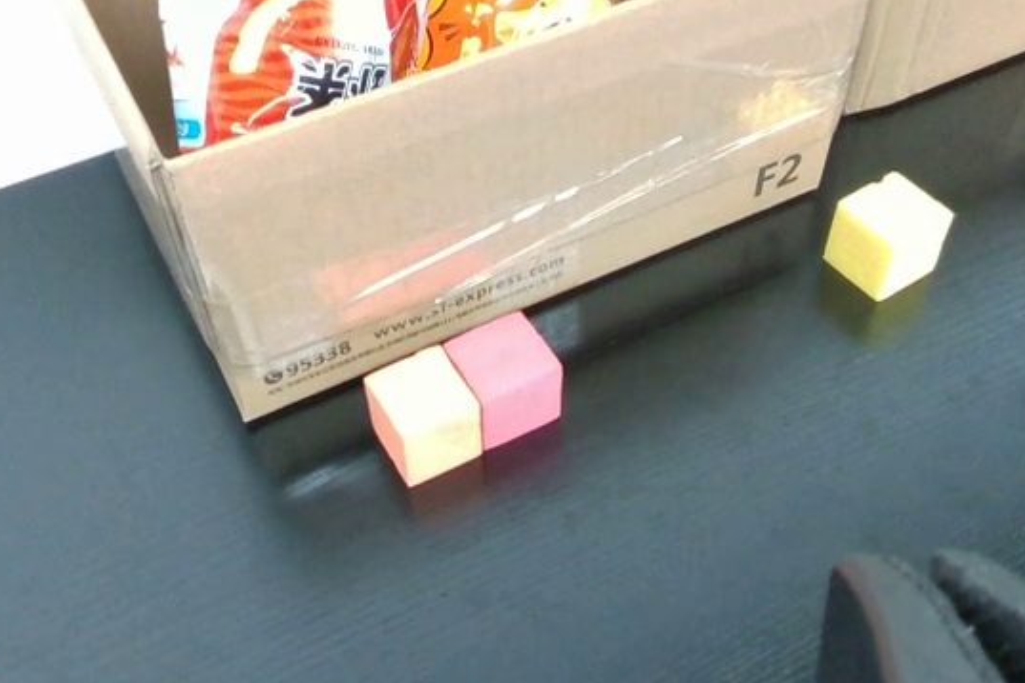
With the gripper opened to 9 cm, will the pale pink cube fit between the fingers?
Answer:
Yes
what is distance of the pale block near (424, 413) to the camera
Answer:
~46.3 cm
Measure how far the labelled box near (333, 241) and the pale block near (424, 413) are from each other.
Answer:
~7.9 cm
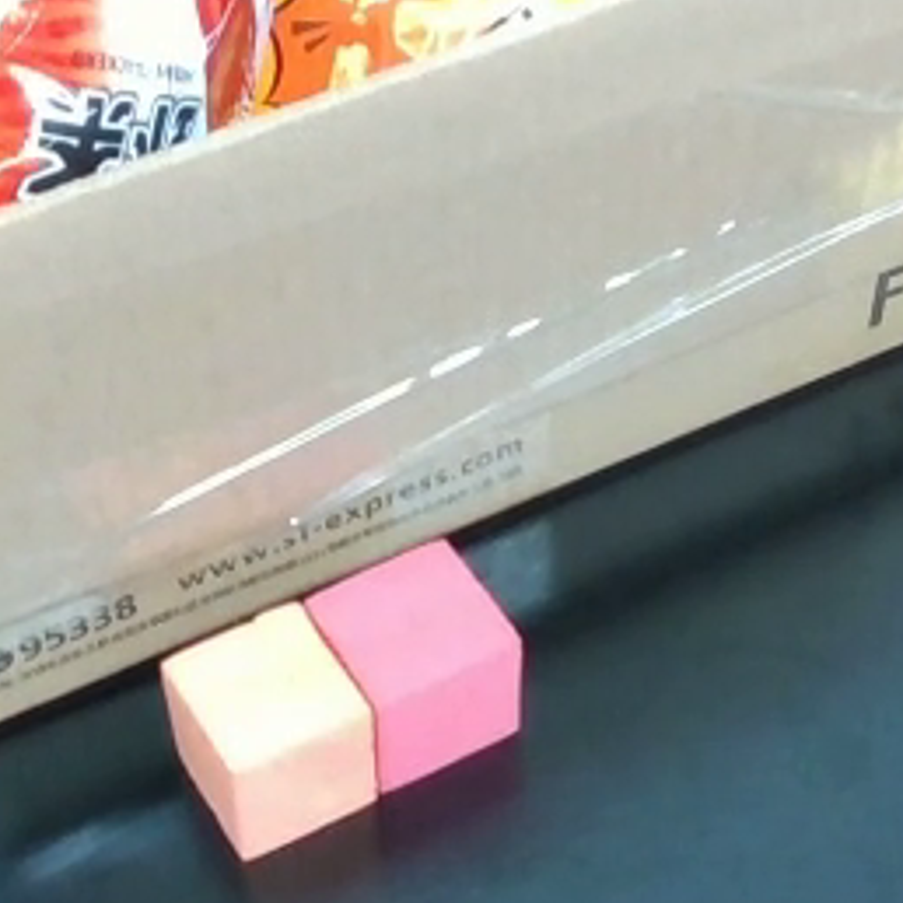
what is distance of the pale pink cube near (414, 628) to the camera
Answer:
~48.2 cm
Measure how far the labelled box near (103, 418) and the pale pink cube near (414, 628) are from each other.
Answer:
~9.0 cm
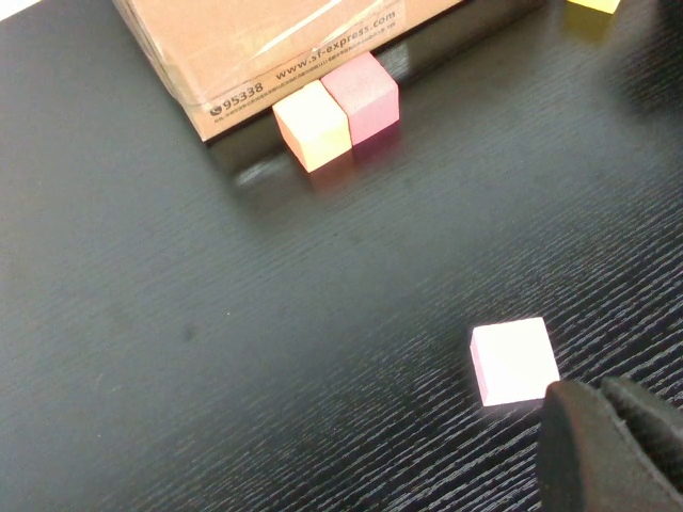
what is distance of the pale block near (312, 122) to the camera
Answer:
~41.1 cm
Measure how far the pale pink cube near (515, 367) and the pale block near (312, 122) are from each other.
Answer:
~19.6 cm
